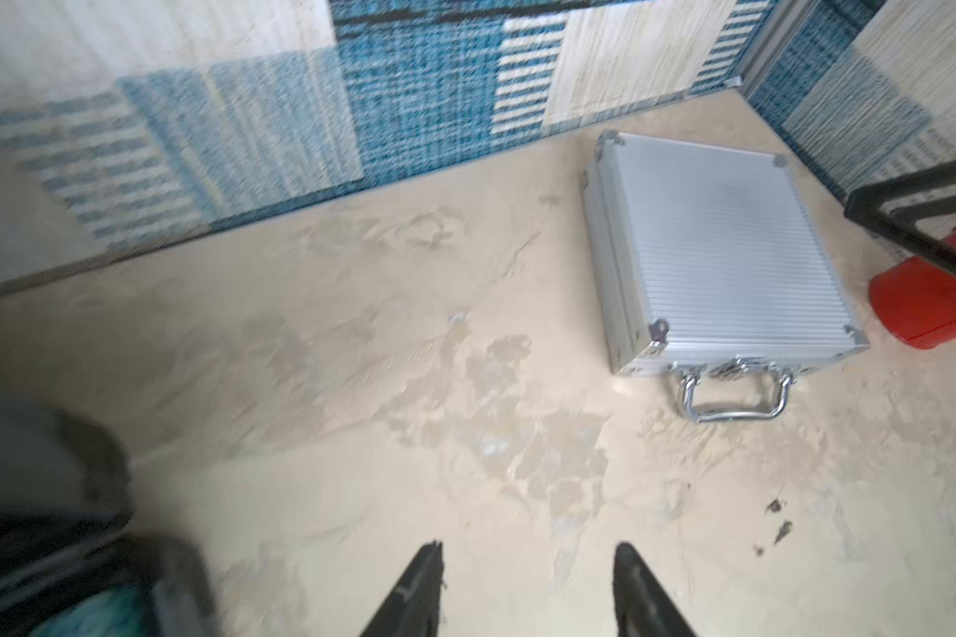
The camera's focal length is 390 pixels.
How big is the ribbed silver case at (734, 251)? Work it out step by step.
True size ≈ 21.1 cm
Edge pixels: (591, 253), (823, 251)
Size in the image = √((823 − 591)² + (253 − 251)²) = 232 px
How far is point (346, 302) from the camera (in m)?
0.302
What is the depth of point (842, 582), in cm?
30.1
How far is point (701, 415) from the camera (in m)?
0.320
